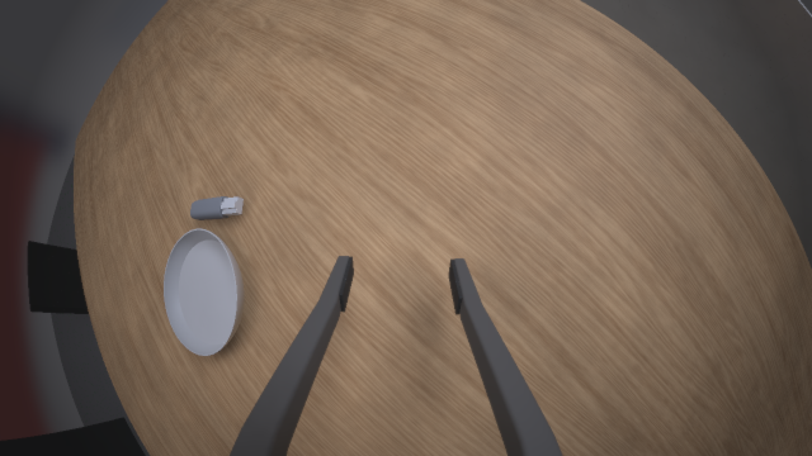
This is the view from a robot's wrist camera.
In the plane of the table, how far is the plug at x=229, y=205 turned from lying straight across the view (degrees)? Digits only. 0
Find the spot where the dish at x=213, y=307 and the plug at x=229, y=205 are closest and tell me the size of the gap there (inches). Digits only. 0.4
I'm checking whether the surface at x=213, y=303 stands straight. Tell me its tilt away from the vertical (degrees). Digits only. 90
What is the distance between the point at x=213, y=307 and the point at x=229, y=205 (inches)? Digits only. 3.0
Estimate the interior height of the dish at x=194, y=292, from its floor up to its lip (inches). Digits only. 0.5
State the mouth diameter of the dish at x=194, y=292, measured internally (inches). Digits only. 3.6
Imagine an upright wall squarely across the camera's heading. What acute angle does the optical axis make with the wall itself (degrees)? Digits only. 15
